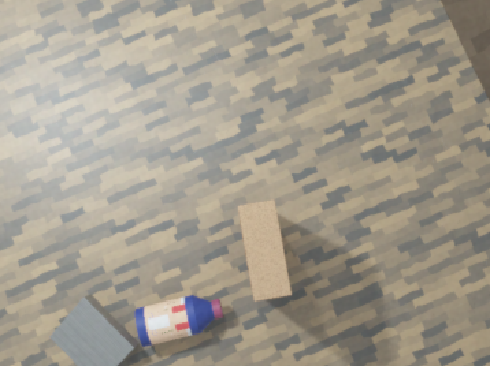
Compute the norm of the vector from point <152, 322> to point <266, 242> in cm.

26.0cm

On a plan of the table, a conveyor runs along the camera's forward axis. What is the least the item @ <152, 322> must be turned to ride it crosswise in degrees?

13°

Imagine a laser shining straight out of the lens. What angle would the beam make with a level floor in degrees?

84°

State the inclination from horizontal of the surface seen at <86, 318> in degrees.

28°

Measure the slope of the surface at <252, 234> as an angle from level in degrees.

0°

